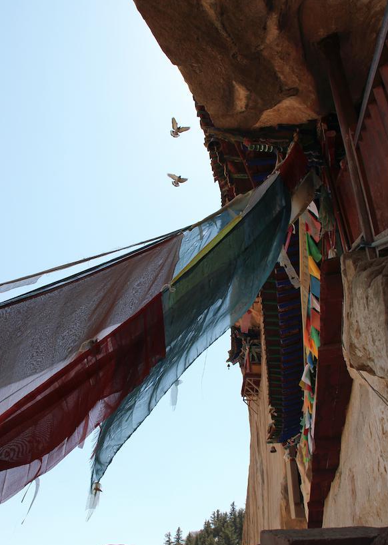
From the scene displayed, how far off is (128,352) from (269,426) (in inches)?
209

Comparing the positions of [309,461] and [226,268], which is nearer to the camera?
[226,268]

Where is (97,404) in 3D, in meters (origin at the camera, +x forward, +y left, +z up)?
(2.13, 0.46, -0.62)

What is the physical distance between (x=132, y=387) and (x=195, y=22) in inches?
97.3

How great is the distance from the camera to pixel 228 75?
3.34 metres

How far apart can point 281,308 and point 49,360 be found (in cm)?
321

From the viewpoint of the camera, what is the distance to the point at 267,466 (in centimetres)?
1124

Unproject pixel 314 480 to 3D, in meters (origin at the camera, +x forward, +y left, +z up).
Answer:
(5.41, -1.44, -2.49)

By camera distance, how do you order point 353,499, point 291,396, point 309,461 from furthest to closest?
point 291,396 > point 309,461 > point 353,499

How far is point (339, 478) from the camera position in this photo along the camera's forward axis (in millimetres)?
4968

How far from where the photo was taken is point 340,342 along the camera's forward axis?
3856 mm

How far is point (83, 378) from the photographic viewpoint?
206 centimetres

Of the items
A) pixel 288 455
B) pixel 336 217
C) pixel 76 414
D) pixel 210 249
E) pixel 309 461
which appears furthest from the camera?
pixel 288 455

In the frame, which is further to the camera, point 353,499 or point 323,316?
point 353,499

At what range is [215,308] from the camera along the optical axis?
2.59m

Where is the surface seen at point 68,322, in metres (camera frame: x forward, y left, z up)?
(2.52, 0.71, -0.28)

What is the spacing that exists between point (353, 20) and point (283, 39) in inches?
18.9

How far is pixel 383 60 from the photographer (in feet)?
6.80

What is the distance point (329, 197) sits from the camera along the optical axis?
341 centimetres

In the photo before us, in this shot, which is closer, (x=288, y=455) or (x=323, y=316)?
(x=323, y=316)

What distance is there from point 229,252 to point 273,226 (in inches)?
18.1

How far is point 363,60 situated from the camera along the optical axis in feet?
10.7

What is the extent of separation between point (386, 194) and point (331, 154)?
4.17ft
